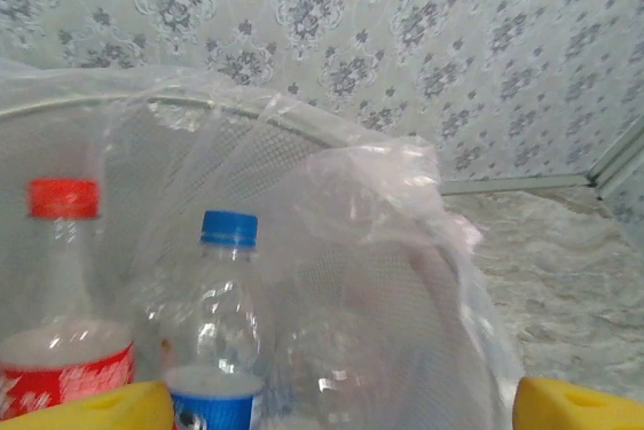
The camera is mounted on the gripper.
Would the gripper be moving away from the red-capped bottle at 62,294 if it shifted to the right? yes
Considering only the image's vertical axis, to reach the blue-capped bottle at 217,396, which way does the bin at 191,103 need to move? down
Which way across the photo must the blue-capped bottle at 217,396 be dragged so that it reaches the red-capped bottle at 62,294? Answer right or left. left
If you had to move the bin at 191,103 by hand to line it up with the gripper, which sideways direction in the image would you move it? right
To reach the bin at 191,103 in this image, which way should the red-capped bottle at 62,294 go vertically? up
